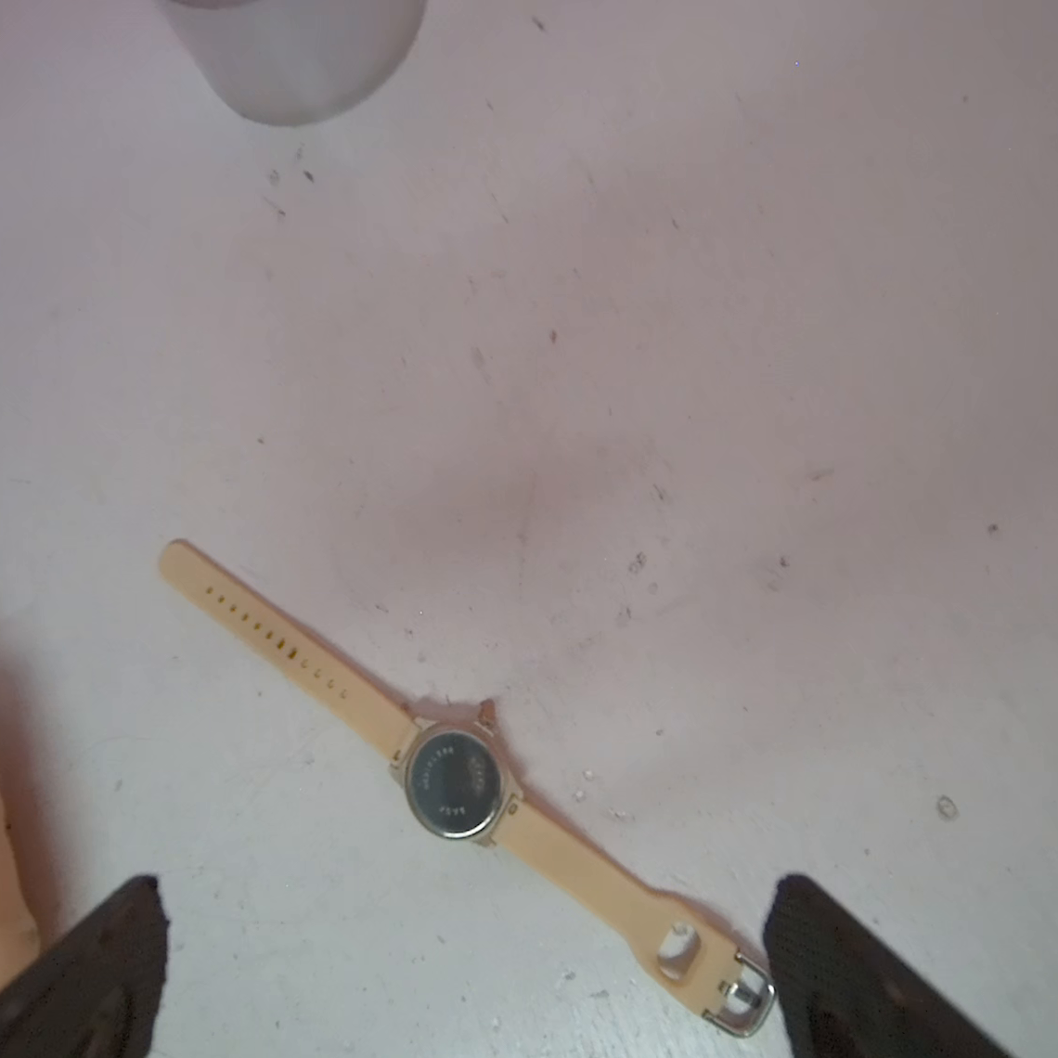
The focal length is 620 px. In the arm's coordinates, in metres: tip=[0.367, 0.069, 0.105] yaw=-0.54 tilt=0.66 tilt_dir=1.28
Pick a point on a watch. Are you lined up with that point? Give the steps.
Watch: at (453, 784)
Spot straight below the gripper: (546, 793)
Gap right in the picture ≈ -0.027 m
Gap up in the picture ≈ 0.002 m
Picture right, in the arm's axes = (cos(yaw), sin(yaw)) = (cos(-0.54), sin(-0.54)) = (0.858, -0.514)
Picture up, in the arm's axes = (-sin(yaw), cos(yaw)) = (0.514, 0.858)
Move = gap right · picture right + gap up · picture up = -0.027 · (0.858, -0.514) + 0.002 · (0.514, 0.858) = (-0.022, 0.016) m
Target = tip + move = (0.367, 0.069) + (-0.022, 0.016) = (0.345, 0.085) m
Length of the move = √((-0.022)² + 0.016²) = 0.027 m
Lined up (within 0.02 m)? 0.027 ≥ 0.02, so no
